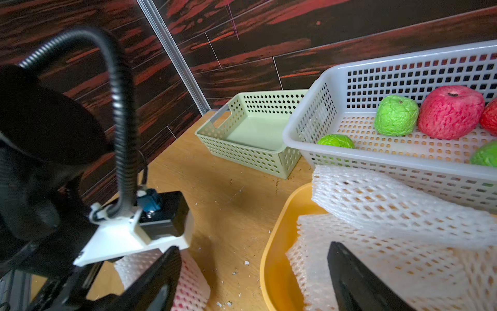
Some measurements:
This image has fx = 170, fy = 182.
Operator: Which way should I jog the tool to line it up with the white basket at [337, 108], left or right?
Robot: Easy: right.
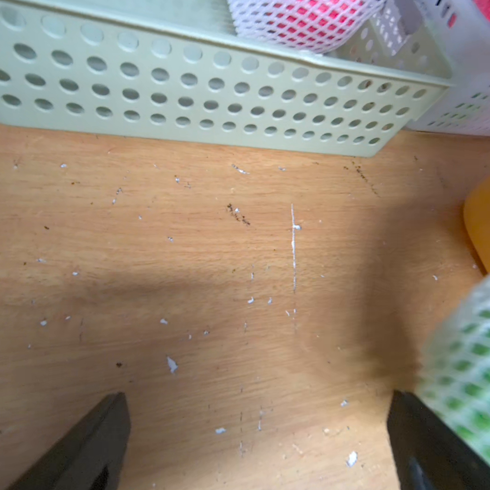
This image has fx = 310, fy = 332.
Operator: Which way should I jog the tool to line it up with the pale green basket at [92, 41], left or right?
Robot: Easy: left.
